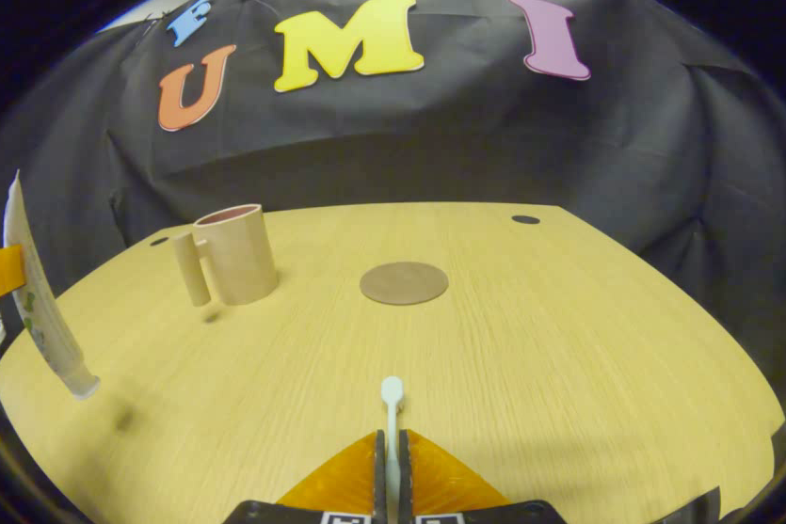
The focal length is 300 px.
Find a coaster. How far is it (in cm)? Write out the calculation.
Pixel: (404, 283)
Edges: (360, 283), (448, 283)
Size in the image = 448 - 360 = 88 px
Actual size ≈ 9.2 cm
Depth = focal length × actual size / size in the image = 300 × 9.2 / 88 = 31.4 cm
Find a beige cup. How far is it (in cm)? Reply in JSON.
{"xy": [234, 253], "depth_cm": 25.9}
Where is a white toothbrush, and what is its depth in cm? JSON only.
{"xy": [392, 406], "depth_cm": 16.1}
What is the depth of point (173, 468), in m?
0.118
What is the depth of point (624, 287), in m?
0.280
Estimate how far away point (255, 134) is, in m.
0.575
